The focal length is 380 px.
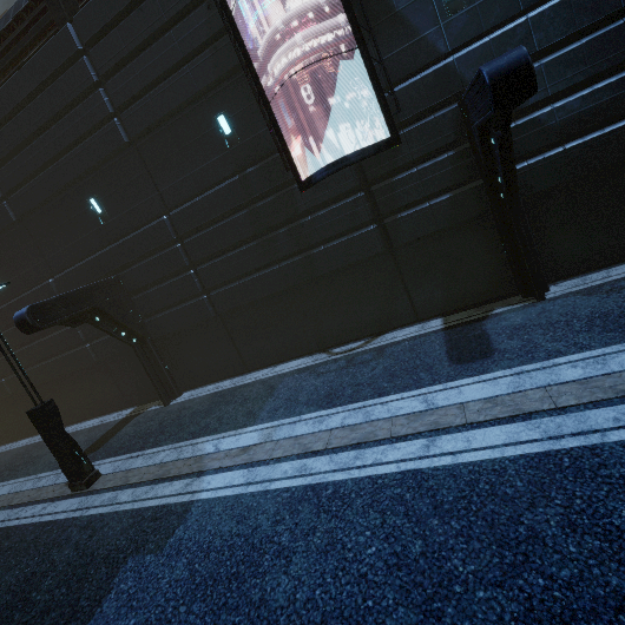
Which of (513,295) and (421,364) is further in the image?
(513,295)

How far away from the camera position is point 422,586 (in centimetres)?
410

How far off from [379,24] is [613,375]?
8755mm

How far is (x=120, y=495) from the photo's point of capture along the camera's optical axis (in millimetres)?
8574

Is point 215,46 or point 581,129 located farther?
point 215,46

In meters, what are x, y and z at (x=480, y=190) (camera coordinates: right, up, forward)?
(4.05, 2.97, 9.33)

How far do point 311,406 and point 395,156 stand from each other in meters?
6.50

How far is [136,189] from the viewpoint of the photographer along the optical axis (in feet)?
38.9

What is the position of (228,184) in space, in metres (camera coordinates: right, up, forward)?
(-2.49, 3.74, 10.82)

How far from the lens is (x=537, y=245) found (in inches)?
367

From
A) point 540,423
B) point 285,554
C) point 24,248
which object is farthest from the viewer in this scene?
point 24,248

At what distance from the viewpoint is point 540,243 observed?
961 centimetres

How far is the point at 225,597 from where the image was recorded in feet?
16.1

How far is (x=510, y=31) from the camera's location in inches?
321

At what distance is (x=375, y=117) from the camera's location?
9321 mm

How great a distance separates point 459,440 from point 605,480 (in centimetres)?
181

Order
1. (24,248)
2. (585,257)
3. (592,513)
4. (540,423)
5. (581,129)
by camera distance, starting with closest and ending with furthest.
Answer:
(592,513) → (540,423) → (581,129) → (585,257) → (24,248)

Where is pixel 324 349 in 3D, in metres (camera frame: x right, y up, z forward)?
(0.36, -1.18, 12.17)

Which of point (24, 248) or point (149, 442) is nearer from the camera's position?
point (149, 442)

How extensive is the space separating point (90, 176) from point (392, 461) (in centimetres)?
1261

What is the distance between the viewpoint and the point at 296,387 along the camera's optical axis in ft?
33.8

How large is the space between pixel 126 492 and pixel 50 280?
9473 millimetres

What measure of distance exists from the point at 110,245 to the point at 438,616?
13222 mm
